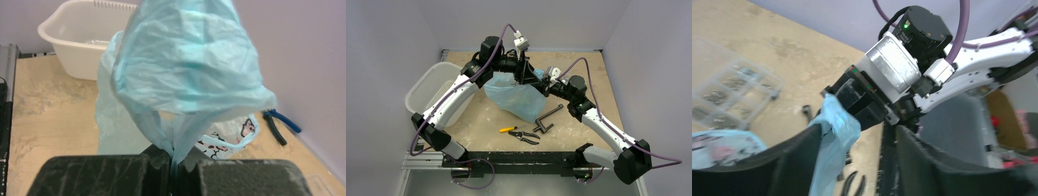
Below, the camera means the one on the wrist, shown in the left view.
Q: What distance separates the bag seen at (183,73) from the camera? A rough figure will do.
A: 77 millimeters.
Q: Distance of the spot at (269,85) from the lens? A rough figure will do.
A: 613 millimeters.
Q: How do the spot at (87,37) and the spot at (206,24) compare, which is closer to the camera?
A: The spot at (206,24).
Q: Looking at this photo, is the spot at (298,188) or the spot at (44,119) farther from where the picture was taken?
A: The spot at (44,119).
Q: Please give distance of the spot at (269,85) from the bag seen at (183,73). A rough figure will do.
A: 626 millimeters.
